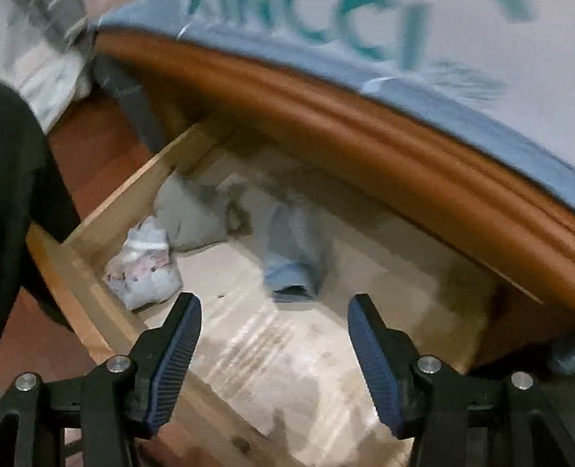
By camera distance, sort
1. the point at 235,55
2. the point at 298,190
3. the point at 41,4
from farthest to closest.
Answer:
the point at 41,4
the point at 298,190
the point at 235,55

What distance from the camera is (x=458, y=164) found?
0.382 ft

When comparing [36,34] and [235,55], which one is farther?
[36,34]

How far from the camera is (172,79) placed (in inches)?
7.57

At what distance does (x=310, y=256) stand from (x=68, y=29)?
907mm

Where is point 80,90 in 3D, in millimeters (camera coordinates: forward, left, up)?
(894, 706, 480)

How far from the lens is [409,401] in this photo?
2.74 inches

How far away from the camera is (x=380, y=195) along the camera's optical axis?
14.9 centimetres

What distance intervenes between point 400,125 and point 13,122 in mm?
327

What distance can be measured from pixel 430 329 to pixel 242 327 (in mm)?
186

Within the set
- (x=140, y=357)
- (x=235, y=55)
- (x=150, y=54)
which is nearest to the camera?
(x=140, y=357)

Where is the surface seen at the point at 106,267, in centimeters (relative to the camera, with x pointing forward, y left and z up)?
(32.5, 19.7, -4.1)

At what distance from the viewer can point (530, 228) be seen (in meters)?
0.10

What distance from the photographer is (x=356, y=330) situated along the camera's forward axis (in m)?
0.11

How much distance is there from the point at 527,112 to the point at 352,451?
284 mm

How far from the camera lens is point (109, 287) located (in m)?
0.30

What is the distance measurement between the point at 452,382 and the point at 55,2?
41.96 inches

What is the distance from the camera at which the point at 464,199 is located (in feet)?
0.39

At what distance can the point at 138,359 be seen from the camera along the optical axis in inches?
3.18

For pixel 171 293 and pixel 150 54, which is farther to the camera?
pixel 171 293

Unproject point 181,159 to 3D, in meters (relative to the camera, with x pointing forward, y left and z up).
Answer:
(0.366, 0.124, 0.086)

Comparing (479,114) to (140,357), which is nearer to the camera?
(140,357)

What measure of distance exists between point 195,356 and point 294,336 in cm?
9.8
